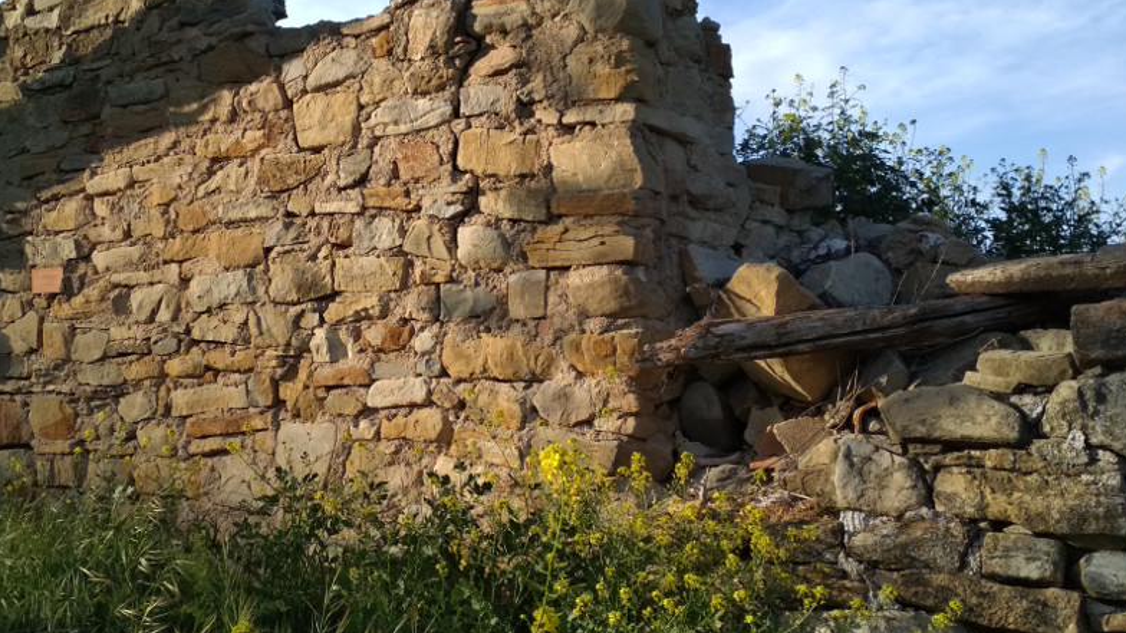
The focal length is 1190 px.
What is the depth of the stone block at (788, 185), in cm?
487.1
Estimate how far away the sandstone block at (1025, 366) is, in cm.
335.2
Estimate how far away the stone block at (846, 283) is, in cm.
423.4
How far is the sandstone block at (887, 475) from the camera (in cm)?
342.4
